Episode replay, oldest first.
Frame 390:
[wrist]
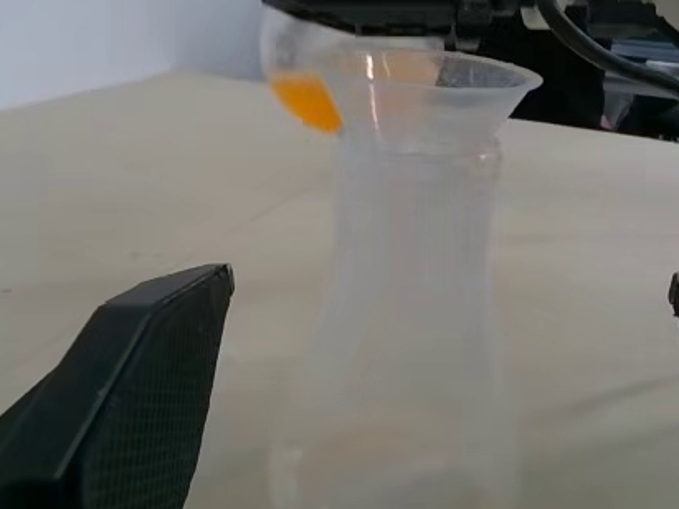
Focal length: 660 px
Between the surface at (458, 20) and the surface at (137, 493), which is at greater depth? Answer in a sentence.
Comparing the surface at (137, 493) and the surface at (458, 20), the more distant object is the surface at (458, 20).

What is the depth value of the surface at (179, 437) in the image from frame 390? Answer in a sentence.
The distance between the camera and the surface at (179, 437) in the image from frame 390 comes out to 3.1 inches.

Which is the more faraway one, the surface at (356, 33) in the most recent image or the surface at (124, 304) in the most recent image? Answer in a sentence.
Depth comparison of the surface at (356, 33) in the most recent image and the surface at (124, 304) in the most recent image: the farther is the surface at (356, 33) in the most recent image.

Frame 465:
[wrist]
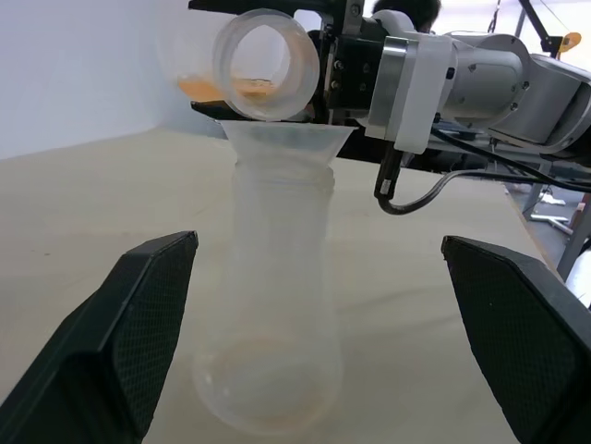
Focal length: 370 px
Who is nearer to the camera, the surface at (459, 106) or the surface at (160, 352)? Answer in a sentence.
Out of the surface at (459, 106) and the surface at (160, 352), closest to the camera is the surface at (160, 352).

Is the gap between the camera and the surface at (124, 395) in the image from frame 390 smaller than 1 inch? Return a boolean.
False

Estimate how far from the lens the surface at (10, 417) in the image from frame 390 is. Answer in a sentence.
Looking through the camera, the surface at (10, 417) in the image from frame 390 is about 2.6 inches away.

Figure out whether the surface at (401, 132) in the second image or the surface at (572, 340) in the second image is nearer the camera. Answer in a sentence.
Of the surface at (572, 340) in the second image and the surface at (401, 132) in the second image, nearest the camera position is the surface at (572, 340) in the second image.

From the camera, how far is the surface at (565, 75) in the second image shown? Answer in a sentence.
The camera is separated from the surface at (565, 75) in the second image shown by 9.2 inches.

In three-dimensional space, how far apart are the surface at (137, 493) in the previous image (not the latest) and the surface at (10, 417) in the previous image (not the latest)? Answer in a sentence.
The Euclidean distance from the surface at (137, 493) in the previous image (not the latest) to the surface at (10, 417) in the previous image (not the latest) measures 0.6 inches.

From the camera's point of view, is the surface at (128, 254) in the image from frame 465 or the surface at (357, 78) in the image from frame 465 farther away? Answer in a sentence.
Comparing the surface at (357, 78) in the image from frame 465 with the surface at (128, 254) in the image from frame 465, the object at greater depth is the surface at (357, 78) in the image from frame 465.

